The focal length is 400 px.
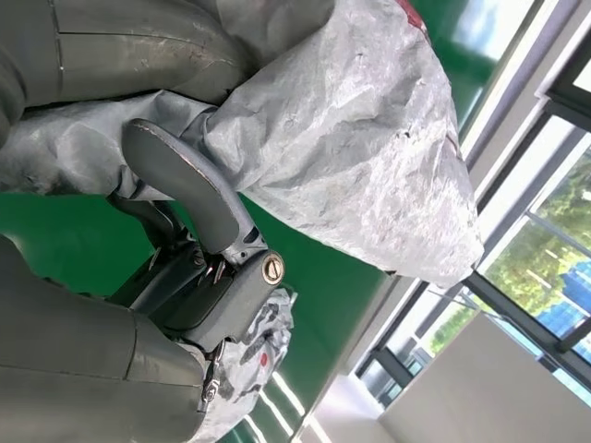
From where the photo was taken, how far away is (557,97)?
8.174 ft

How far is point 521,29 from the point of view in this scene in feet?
1.873

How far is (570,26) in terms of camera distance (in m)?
2.184

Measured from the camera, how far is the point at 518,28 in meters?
0.565

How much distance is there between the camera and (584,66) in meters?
2.365
